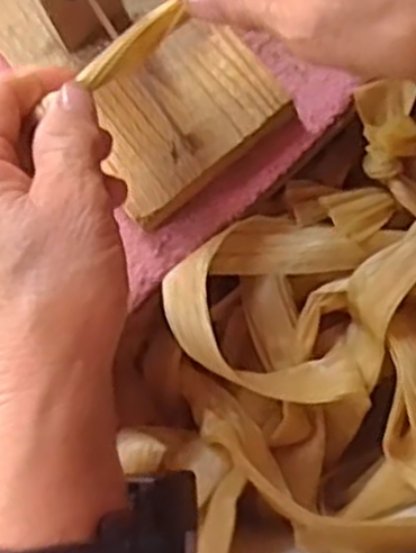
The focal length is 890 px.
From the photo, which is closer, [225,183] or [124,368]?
[225,183]

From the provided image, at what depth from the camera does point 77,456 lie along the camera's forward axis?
0.921 feet

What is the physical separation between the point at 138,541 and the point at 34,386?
6.3 cm

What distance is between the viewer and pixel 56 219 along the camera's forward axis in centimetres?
28.7

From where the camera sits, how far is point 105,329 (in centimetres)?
28.8

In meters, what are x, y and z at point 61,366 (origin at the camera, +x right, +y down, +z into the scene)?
(-0.045, 0.028, 0.279)

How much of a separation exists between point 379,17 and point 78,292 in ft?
0.417

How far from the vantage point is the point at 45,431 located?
10.91 inches

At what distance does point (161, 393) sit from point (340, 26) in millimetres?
248

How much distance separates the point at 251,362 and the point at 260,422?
33mm

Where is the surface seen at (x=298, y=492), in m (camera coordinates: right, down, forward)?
(0.045, 0.107, 0.446)

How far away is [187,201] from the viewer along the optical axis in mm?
401

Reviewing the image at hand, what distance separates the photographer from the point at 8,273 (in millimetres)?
280

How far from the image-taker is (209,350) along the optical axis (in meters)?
0.387

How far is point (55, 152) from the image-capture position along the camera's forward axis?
1.001 feet

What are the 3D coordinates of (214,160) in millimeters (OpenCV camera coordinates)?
(3, -52, 397)

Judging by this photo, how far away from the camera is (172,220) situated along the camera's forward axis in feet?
1.343

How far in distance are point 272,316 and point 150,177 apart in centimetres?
9.8

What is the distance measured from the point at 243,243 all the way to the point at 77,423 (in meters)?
0.158
